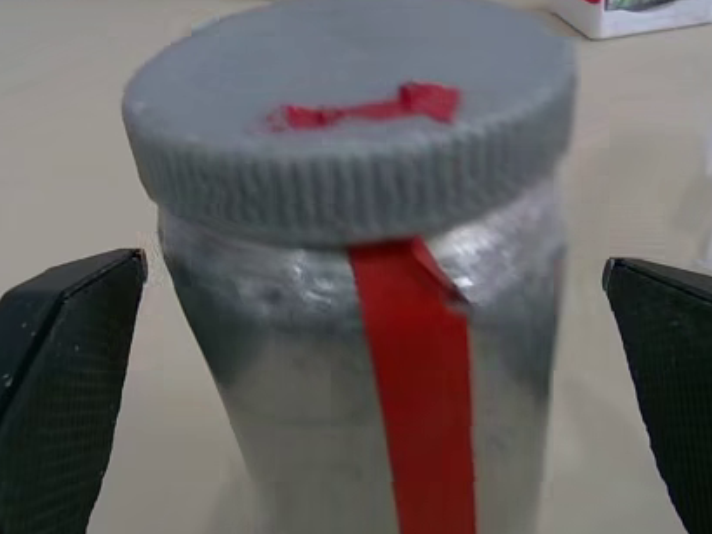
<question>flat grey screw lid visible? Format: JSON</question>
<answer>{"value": true}</answer>
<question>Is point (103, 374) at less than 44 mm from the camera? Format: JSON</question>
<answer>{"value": false}</answer>
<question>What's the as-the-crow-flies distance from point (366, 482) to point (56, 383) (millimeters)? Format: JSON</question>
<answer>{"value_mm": 35}</answer>
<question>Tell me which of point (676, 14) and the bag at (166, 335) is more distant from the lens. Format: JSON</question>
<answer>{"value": null}</answer>
